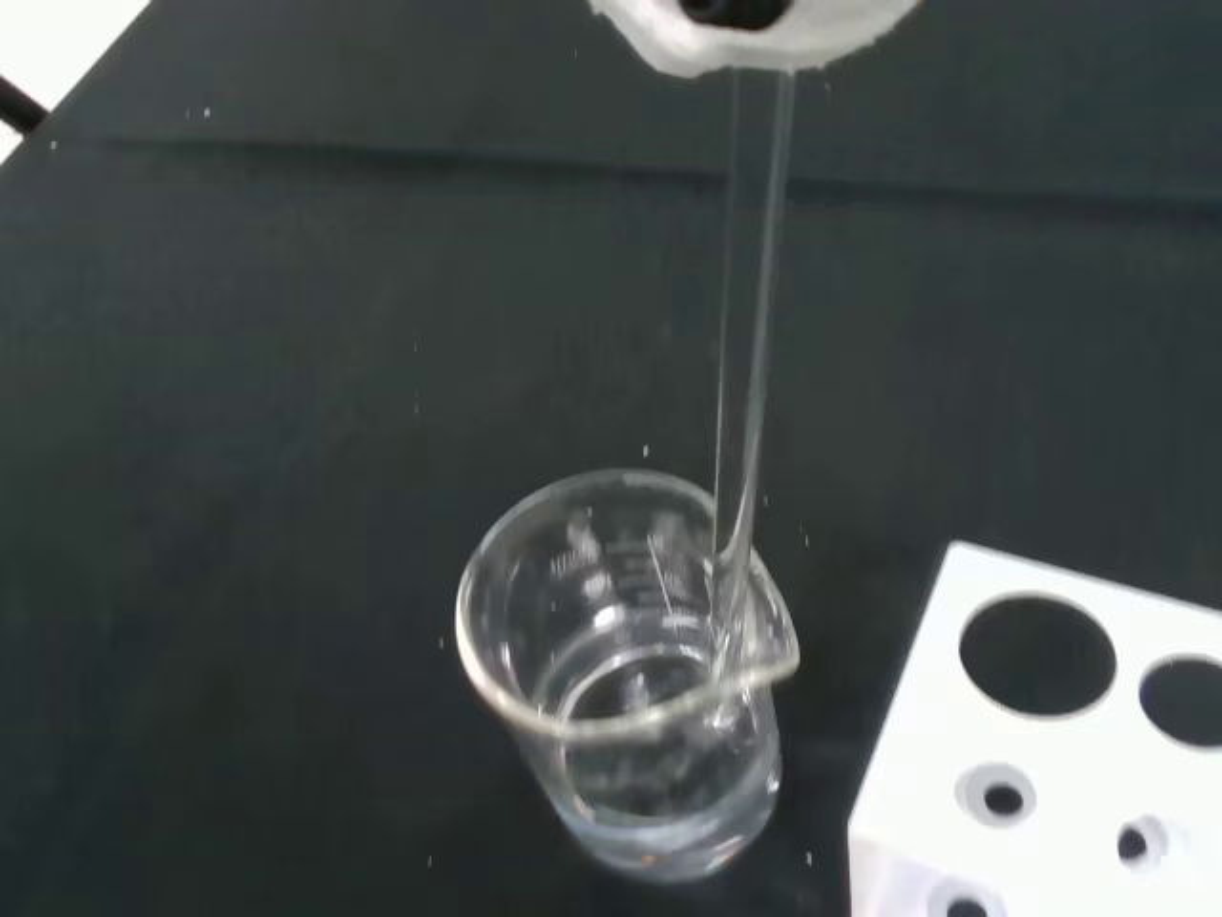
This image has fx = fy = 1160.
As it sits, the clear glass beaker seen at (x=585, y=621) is 4 inches tall.
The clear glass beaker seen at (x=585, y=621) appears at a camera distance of 12 inches.
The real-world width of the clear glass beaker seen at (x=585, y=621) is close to 3 inches.
